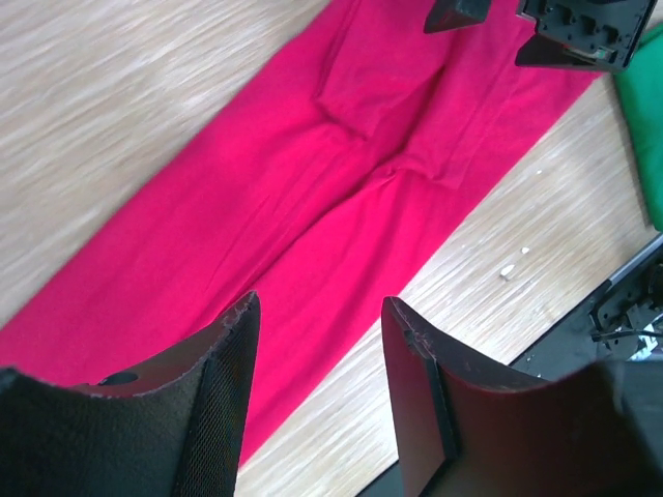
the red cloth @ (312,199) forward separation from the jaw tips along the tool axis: 16 cm
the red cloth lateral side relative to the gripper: Left
